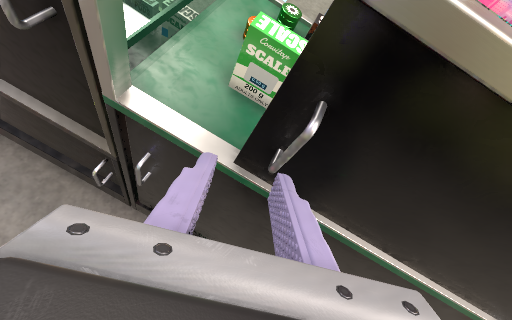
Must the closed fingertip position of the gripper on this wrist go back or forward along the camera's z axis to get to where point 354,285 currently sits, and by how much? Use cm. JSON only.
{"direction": "back", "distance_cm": 11.1}

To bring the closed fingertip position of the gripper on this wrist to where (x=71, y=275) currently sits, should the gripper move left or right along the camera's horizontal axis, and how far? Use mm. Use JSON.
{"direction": "left", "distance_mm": 27}

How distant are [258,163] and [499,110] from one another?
0.263 metres

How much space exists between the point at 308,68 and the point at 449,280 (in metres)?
0.431

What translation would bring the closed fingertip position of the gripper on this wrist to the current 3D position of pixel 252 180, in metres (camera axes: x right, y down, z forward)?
(0.004, 0.020, 0.221)

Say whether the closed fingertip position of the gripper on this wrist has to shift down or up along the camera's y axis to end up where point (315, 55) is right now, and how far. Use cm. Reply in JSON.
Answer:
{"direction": "up", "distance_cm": 10.2}

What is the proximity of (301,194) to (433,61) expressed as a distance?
0.253m

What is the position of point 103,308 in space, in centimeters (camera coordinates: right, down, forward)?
(-2.7, 2.7, 4.5)

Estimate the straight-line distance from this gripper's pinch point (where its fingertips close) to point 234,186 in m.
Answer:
0.288

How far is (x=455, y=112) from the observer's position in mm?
203

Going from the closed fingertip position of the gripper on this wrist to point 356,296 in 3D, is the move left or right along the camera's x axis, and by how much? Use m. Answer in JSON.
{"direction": "right", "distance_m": 0.037}

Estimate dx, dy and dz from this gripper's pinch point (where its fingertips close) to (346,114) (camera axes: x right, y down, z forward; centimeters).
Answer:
(9.8, -5.8, 6.2)

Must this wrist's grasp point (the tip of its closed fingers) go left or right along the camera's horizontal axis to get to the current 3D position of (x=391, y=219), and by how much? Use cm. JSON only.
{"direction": "right", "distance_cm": 19.7}

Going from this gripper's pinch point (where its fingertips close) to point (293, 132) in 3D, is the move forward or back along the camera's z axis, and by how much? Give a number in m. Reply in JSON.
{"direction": "forward", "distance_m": 0.111}

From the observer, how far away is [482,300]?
1.372 ft

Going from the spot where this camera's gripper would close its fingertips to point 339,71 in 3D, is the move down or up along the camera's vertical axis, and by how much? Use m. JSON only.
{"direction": "up", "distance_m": 0.090}

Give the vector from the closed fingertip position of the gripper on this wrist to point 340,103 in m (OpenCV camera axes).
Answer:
(0.090, -0.067, 0.055)

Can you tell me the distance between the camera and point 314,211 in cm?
42.1

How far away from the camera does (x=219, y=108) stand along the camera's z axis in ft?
1.489

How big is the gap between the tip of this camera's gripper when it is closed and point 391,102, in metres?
0.146
